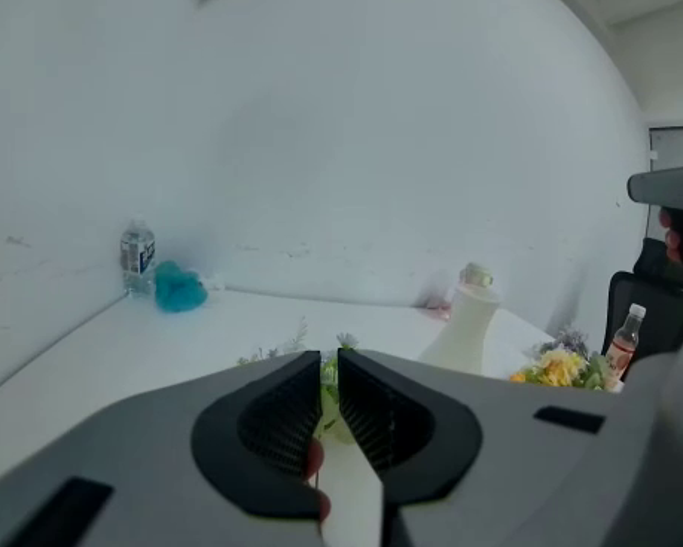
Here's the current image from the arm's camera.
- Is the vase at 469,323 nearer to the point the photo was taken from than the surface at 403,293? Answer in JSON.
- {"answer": true}
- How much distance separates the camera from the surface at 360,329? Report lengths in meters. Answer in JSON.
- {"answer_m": 0.530}
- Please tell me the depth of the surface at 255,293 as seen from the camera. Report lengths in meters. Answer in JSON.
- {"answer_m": 0.599}
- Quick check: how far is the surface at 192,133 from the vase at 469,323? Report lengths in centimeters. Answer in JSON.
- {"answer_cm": 69.1}
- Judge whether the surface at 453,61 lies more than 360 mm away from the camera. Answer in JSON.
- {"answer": true}
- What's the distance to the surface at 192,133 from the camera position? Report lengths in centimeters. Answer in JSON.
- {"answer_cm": 42.8}
